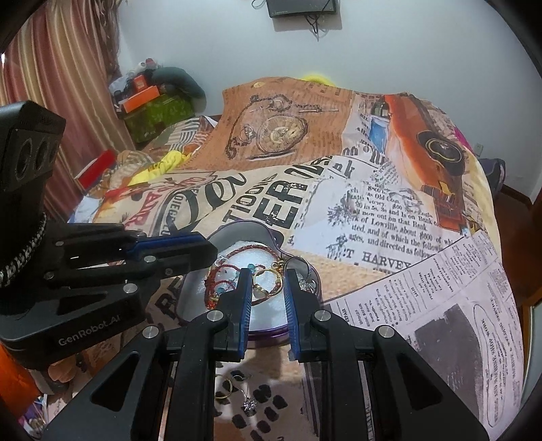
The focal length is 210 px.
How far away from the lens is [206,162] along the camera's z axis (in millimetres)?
510

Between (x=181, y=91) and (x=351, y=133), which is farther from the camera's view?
(x=181, y=91)

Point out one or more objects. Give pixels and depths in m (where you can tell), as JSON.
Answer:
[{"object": "red-and-gold bangle", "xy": [249, 249]}, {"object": "silver star pendant", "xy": [249, 405]}, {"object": "heart-shaped purple tin", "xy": [236, 229], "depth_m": 0.177}, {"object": "newspaper-print bedspread", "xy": [389, 210], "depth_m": 0.193}, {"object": "gold ring", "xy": [225, 387]}]

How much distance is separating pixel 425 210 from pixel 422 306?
116mm

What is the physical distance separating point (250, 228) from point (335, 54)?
1.30 metres

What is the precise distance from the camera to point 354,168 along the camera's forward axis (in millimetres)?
302

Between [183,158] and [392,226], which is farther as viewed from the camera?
[183,158]

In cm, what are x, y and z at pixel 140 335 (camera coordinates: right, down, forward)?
(-4.6, 4.2, 6.0)

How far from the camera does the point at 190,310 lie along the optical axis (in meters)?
0.14

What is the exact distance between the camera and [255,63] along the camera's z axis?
43.26 inches

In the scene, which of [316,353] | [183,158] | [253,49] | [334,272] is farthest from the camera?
[253,49]

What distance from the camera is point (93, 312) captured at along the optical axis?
56mm

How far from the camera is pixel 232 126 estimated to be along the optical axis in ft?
1.73

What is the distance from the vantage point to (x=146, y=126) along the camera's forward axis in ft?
4.19

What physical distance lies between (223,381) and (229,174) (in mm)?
383

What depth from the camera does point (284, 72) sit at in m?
1.10

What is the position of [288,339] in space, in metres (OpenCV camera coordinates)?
(0.017, 0.081, 0.131)

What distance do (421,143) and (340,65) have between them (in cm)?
91.3
